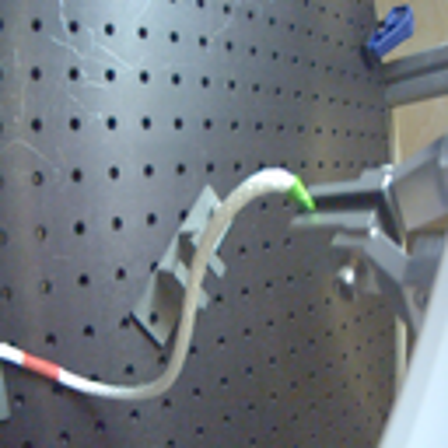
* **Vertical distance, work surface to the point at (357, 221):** 0.16 m
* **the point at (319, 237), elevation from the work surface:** 0.14 m
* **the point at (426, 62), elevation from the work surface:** 0.05 m
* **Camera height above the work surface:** 0.22 m
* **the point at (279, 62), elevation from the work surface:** 0.00 m
